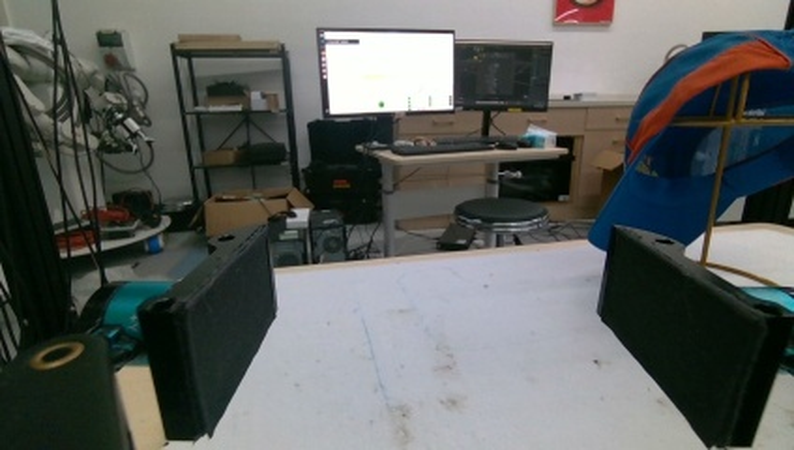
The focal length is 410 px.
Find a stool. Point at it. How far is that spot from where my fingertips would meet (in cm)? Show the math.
Where the fingertips would meet: pixel (434, 248), depth ≈ 11.2 cm
Stool: pixel (497, 216), depth ≈ 130.7 cm
Forward = object depth - fingertip depth = 130.7 - 11.2 = 119.5 cm
Right of the fingertips ≈ 31.7 cm
Down from the fingertips ≈ -3.0 cm
Total distance = √(forward² + right² + down²) = √(119.5² + 31.7² + (-3.0)²) = 123.7 cm
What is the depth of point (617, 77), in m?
3.29
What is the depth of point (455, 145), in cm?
179.4
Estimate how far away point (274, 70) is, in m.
3.02
